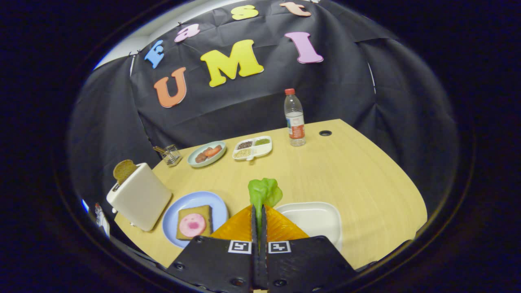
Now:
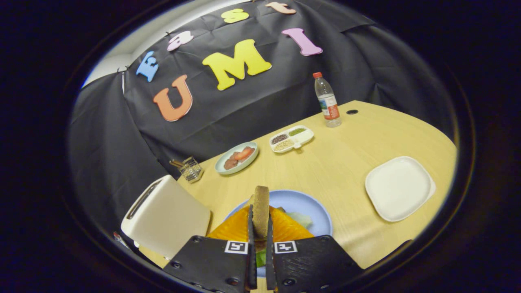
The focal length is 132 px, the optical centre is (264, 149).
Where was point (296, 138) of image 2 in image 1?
[256, 150]
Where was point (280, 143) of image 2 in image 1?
[242, 150]
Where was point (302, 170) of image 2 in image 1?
[240, 180]
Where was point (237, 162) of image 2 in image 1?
[206, 158]
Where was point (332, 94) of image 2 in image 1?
[301, 113]
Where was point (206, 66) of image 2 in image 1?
[203, 61]
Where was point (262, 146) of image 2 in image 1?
[230, 148]
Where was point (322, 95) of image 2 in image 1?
[290, 113]
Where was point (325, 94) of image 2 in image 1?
[293, 112]
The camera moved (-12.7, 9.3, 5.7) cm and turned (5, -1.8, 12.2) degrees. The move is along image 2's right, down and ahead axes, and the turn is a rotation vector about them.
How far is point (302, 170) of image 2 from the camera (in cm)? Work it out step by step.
Match in image 1: (240, 180)
Lens distortion: too large to triangulate
Estimated depth: about 31.7 cm
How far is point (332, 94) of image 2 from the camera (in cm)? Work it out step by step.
Match in image 1: (301, 113)
Lens distortion: too large to triangulate
Estimated depth: about 36.2 cm
